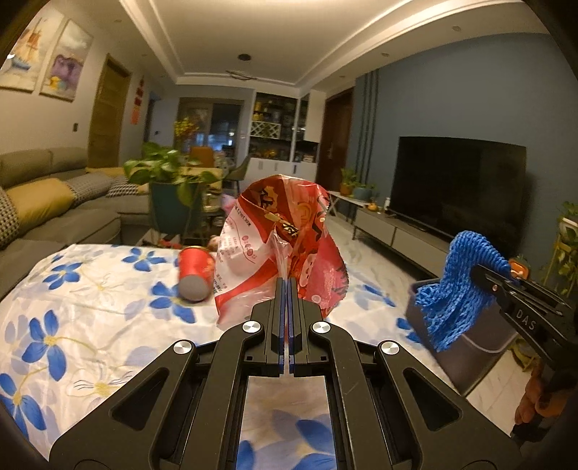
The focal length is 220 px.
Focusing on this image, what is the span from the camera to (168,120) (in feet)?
12.66

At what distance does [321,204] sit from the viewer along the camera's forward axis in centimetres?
15.7

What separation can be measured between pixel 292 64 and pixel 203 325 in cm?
417.0

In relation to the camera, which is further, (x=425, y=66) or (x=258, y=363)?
(x=425, y=66)

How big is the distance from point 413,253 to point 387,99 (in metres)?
2.02

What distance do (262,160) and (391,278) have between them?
390.9cm

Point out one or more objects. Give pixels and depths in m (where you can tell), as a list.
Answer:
- floral desk [90, 289]
- red plastic bag [285, 235]: 0.152 m
- grey bin [480, 354]

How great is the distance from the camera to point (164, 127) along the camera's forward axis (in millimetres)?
3887

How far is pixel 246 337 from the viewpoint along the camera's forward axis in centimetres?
7.2

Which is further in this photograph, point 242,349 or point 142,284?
point 142,284

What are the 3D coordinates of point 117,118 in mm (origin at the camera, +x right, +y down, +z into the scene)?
(-2460, -1634, 2156)

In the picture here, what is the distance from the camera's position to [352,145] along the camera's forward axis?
10.245 feet

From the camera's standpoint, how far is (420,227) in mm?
1765

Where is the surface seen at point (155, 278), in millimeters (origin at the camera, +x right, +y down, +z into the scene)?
(-237, 84, 339)

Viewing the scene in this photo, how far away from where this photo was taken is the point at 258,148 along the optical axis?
15.163ft

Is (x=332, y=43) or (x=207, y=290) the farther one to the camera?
(x=332, y=43)

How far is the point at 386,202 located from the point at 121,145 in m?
3.84

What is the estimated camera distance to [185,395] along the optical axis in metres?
0.05
